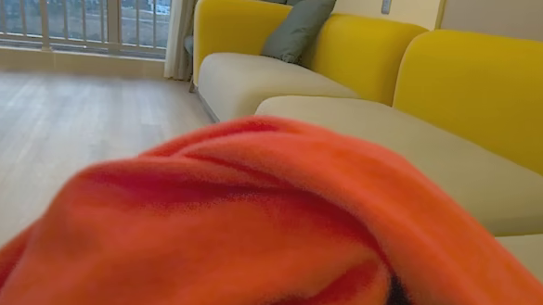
The z-distance from the camera to the surface at (x=487, y=12) is 1.82 meters.
Relative to the camera, the surface at (x=540, y=47) sits at a depth of 1.26 meters.
From where the picture was taken, the surface at (x=490, y=71) is about 1.38 meters away.
